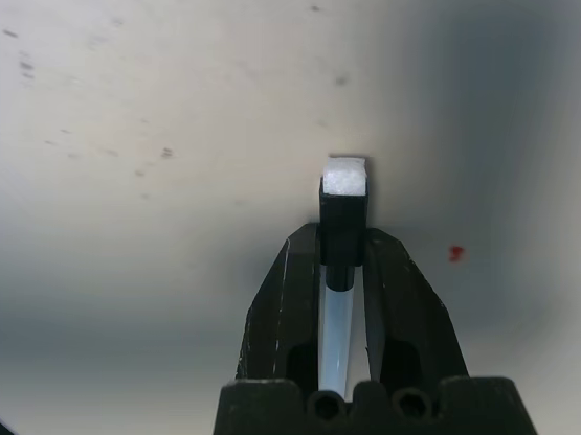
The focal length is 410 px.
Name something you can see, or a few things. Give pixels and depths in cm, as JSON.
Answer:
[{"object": "white marker pen", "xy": [341, 302], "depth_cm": 12.5}]

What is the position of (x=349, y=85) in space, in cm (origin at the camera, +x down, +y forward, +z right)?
(-2.9, 9.0, 1.3)

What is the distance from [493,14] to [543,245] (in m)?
0.065

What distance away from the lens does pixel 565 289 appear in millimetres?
120

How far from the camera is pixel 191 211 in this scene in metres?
0.108

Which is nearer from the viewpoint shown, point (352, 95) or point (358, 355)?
point (352, 95)

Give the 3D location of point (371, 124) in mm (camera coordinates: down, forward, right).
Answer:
(-22, 95, 19)

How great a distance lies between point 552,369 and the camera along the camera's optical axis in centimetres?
13.9

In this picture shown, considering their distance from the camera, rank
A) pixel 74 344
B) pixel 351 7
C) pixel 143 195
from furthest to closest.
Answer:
pixel 74 344
pixel 143 195
pixel 351 7

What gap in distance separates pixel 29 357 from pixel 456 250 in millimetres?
140

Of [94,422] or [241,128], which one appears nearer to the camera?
[241,128]

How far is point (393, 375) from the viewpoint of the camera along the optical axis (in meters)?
0.086

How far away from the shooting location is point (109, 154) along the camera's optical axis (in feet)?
0.334

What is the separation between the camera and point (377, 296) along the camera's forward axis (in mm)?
93

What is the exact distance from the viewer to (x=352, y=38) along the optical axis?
0.278ft

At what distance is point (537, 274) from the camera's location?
117mm

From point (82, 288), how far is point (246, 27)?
8.8 cm
